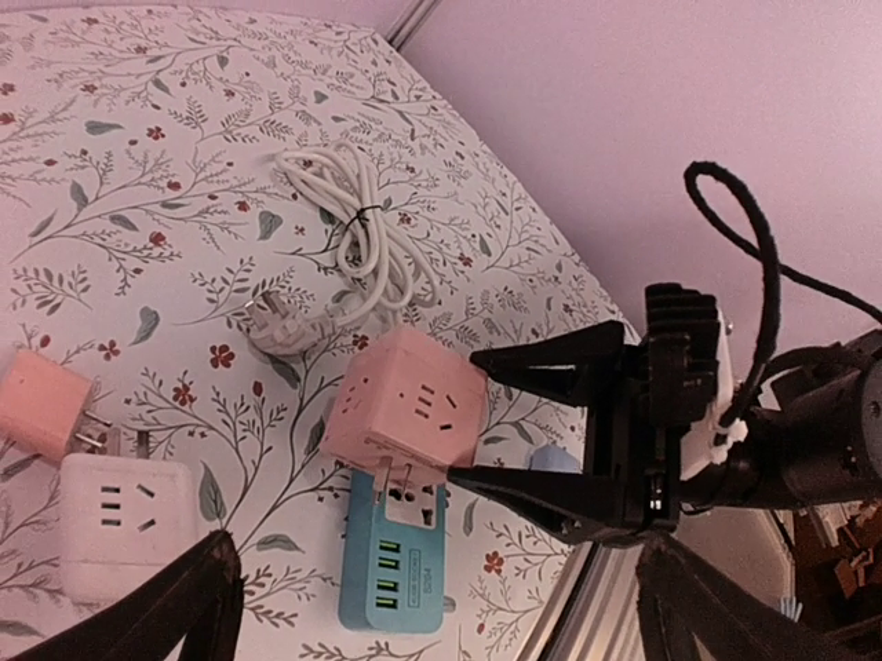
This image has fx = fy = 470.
Without any mirroring error, which side of the gripper does the white cube adapter show up on in the camera image, right or left?
(1) right
(2) left
2
Suppose the picture is rotated 270 degrees clockwise. Is the white cube adapter then in the top or bottom half?
(1) top
(2) bottom
2
